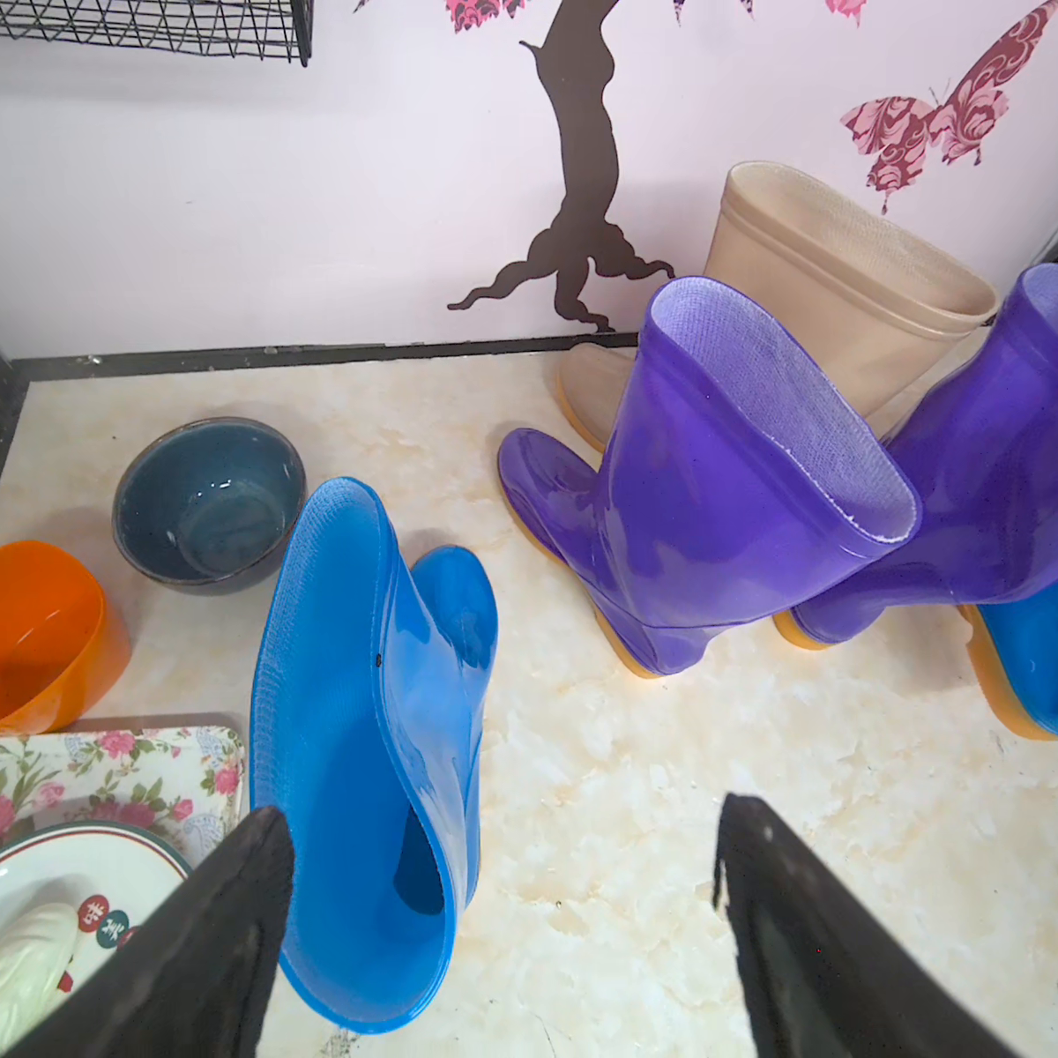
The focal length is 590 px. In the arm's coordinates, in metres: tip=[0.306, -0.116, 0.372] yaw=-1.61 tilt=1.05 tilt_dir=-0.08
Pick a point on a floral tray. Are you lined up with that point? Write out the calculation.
Floral tray: pixel (159, 780)
Where the gripper would land if lowered vertically: (456, 899)
Offset right in the image ≈ -0.212 m
Offset up in the image ≈ 0.066 m
Image right, in the arm's axes = (cos(yaw), sin(yaw)) = (cos(-1.61), sin(-1.61)) = (-0.039, -0.999)
Image up, in the arm's axes = (-sin(yaw), cos(yaw)) = (0.999, -0.039)
Move = offset right · image right + offset up · image up = -0.212 · (-0.039, -0.999) + 0.066 · (0.999, -0.039) = (0.074, 0.209) m
Goal = tip + move = (0.306, -0.116) + (0.074, 0.209) = (0.380, 0.093) m
Length of the move = √(0.074² + 0.209²) = 0.222 m
Lined up (within 0.02 m)? 0.222 ≥ 0.02, so no
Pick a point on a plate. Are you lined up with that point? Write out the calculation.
Plate: pixel (106, 868)
Where the gripper would land if lowered vertically: (456, 899)
Offset right in the image ≈ -0.225 m
Offset up in the image ≈ 0.014 m
Image right, in the arm's axes = (cos(yaw), sin(yaw)) = (cos(-1.61), sin(-1.61)) = (-0.039, -0.999)
Image up, in the arm's axes = (-sin(yaw), cos(yaw)) = (0.999, -0.039)
Move = offset right · image right + offset up · image up = -0.225 · (-0.039, -0.999) + 0.014 · (0.999, -0.039) = (0.023, 0.224) m
Goal = tip + move = (0.306, -0.116) + (0.023, 0.224) = (0.329, 0.108) m
Length of the move = √(0.023² + 0.224²) = 0.225 m
Lined up (within 0.02 m)? 0.225 ≥ 0.02, so no
